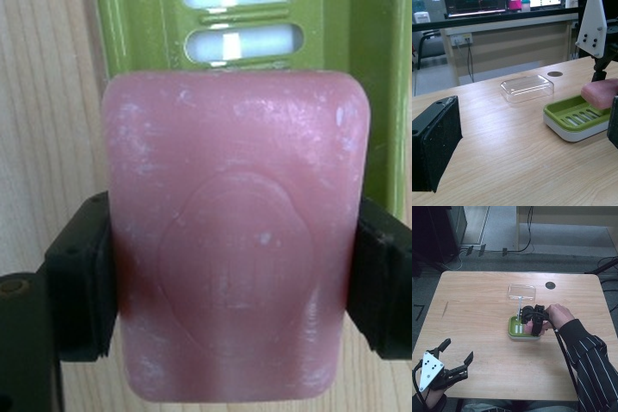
Q1. depth from camera for the spot at pixel column 342, row 59
1: 94 millimetres
2: 132 millimetres
A1. 2

Q2. is the pink soap located at column 232, row 232 nearer to camera compared to the spot at pixel column 230, row 59
1: No
2: Yes
A2. 2

Q3. How distant is the spot at pixel column 342, row 33 from the spot at pixel column 230, row 299?
1: 109 millimetres
2: 74 millimetres
A3. 1

